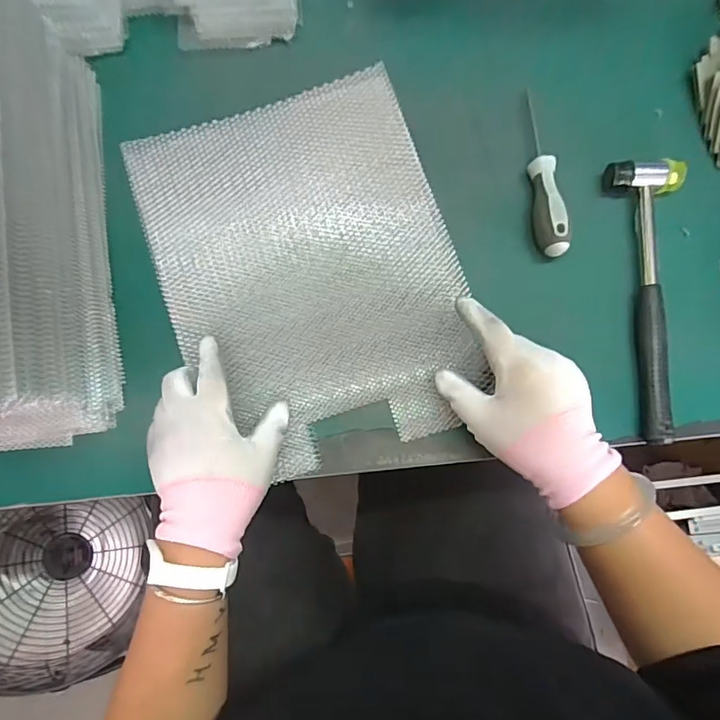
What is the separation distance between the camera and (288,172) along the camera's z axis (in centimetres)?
46.3

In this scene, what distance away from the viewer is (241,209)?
1.495 ft

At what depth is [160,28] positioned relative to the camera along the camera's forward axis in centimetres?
50.3

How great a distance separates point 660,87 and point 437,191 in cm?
21.7

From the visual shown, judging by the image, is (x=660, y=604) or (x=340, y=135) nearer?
(x=660, y=604)

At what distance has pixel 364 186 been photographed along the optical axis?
46.2cm

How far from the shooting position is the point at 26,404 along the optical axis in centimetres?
31.3

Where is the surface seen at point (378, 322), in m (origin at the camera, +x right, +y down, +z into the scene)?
(0.015, -0.030, 0.447)

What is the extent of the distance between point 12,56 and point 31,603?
2.537ft

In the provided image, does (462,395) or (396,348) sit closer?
(462,395)

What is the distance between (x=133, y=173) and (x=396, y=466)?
342 mm

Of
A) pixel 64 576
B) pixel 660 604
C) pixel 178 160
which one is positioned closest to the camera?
pixel 660 604

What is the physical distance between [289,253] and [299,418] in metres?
0.15

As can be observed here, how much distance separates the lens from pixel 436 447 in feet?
1.39

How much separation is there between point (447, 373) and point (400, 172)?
0.604 ft

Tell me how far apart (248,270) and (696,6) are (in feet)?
1.57

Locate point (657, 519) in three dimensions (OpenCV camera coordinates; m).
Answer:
(0.218, 0.119, 0.365)

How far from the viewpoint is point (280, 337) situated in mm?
438

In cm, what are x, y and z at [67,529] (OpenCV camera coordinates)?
(-51.5, 29.8, 80.7)

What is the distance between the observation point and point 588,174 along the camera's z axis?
0.48 metres

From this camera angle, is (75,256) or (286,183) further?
(286,183)

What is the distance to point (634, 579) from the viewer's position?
353 millimetres

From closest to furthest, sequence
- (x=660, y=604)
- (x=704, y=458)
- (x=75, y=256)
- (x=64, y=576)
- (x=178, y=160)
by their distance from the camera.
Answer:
(x=660, y=604), (x=75, y=256), (x=178, y=160), (x=64, y=576), (x=704, y=458)
